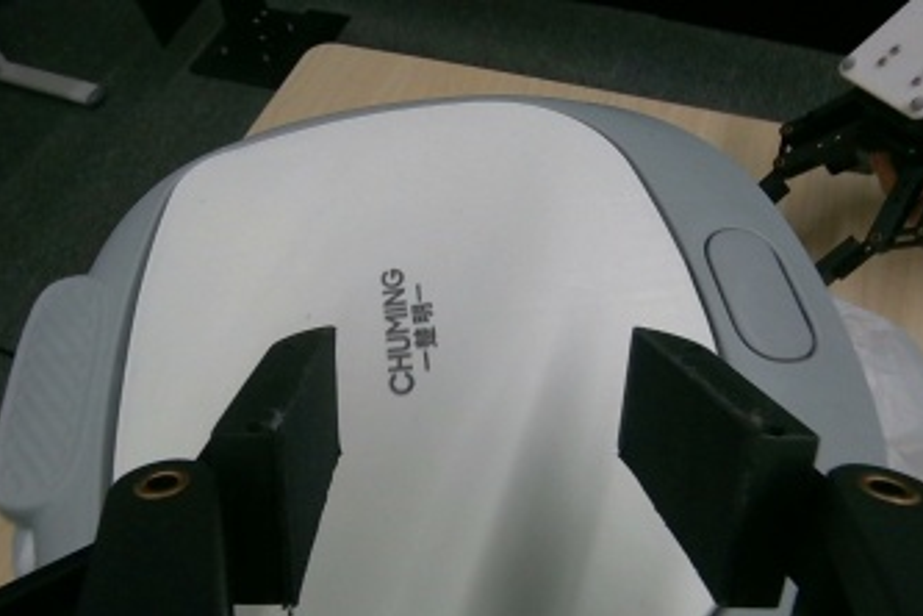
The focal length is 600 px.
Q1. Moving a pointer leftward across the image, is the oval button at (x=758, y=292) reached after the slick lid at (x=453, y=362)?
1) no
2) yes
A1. 1)

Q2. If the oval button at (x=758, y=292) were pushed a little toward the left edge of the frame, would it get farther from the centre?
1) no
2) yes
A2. 1)

